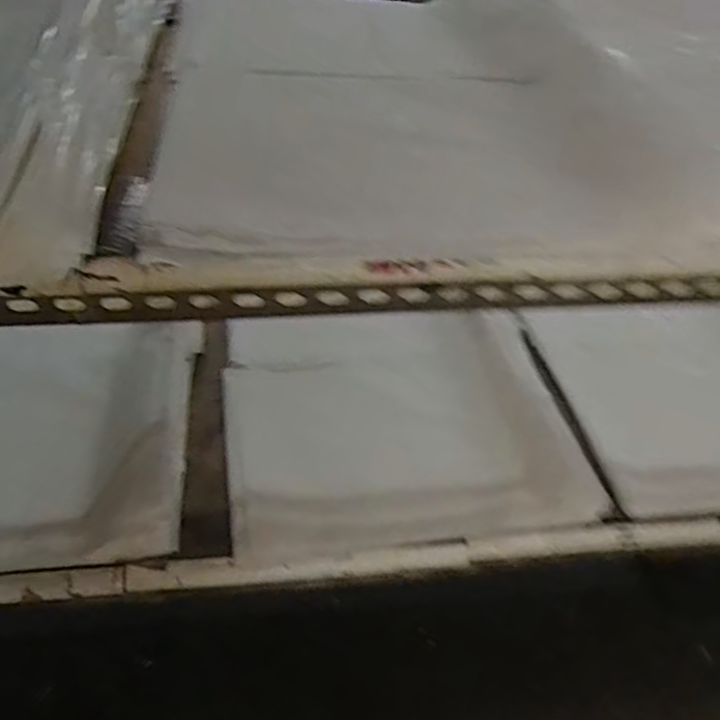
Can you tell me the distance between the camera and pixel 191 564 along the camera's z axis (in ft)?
1.977

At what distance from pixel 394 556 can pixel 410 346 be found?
0.245 m

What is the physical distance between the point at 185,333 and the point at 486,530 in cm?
40.8

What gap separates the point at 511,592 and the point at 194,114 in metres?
0.776

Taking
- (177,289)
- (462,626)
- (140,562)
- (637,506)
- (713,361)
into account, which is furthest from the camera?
(462,626)

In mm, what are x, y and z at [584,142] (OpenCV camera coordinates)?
(152, -148, 452)

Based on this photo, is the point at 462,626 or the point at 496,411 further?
the point at 462,626

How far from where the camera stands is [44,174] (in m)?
0.348

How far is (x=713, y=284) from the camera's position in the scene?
43.7cm

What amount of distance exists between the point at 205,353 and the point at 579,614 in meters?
0.657

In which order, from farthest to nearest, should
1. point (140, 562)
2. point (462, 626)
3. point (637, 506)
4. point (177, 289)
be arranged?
point (462, 626), point (637, 506), point (140, 562), point (177, 289)

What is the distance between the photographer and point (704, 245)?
1.325 feet

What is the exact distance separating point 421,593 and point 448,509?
33.0 cm

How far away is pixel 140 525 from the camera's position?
59.1cm

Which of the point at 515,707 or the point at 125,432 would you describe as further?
the point at 515,707

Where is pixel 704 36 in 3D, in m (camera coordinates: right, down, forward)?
(0.397, -0.372, 0.769)

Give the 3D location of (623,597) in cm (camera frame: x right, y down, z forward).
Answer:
(38.3, 34.6, 98.9)

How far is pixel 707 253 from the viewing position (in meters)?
0.406

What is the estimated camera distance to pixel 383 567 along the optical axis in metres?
0.627

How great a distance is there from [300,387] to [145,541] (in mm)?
241

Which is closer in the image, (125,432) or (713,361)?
(125,432)

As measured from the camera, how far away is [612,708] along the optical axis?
0.988 m

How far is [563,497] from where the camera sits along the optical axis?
670 mm
